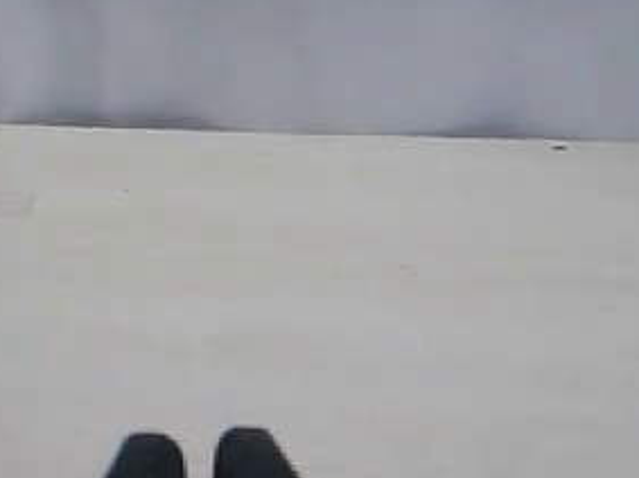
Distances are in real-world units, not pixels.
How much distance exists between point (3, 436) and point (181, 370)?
0.298 feet

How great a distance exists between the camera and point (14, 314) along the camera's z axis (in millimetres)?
554

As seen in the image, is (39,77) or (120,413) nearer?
(120,413)

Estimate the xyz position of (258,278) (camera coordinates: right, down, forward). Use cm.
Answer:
(-3.2, 2.1, 59.6)

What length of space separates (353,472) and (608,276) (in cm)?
21.4

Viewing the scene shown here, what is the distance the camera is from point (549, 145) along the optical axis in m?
0.753

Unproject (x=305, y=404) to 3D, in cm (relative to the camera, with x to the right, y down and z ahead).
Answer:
(-0.6, 7.5, 50.7)

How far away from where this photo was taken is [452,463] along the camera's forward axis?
0.480 meters

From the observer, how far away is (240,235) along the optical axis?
2.083ft

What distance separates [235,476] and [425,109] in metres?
0.655

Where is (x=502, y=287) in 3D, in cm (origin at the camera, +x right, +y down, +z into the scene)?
(9.4, 2.6, 60.2)

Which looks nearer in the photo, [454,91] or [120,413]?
[120,413]

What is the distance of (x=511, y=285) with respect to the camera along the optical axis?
1.985ft

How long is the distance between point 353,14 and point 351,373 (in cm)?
27.2

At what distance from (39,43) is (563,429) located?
1.375 feet

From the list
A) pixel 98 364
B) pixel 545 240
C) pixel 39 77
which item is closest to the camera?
pixel 98 364

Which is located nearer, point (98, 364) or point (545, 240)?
point (98, 364)

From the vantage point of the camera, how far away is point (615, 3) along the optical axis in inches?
27.75

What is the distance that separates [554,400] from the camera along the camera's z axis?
52.2 cm

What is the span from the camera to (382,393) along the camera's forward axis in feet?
1.697

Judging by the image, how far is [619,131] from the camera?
75.3 centimetres

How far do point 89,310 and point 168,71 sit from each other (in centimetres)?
22.6

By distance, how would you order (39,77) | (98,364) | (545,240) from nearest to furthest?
(98,364)
(545,240)
(39,77)
